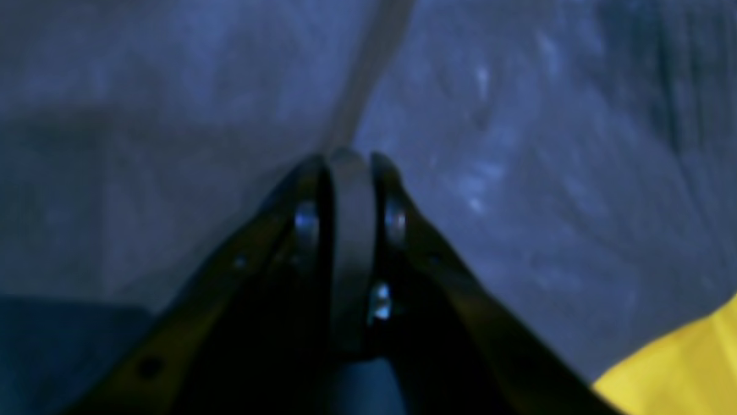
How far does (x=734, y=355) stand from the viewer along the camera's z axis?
23.8 centimetres

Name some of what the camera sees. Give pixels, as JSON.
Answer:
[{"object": "shirt", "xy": [550, 127]}]

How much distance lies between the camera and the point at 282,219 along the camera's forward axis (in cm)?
9.5

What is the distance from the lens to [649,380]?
0.630 feet

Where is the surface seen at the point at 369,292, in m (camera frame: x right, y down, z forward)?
(0.000, 0.018, 0.097)

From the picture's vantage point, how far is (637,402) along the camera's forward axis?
0.181 meters

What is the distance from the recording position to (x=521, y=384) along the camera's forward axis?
0.201ft

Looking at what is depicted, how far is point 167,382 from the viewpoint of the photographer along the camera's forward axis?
5.8cm

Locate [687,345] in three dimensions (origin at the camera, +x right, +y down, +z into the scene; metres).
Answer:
(0.144, 0.063, 0.214)

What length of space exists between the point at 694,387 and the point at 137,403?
0.240 metres

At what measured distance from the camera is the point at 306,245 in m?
0.094

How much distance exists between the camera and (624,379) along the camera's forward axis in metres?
0.180
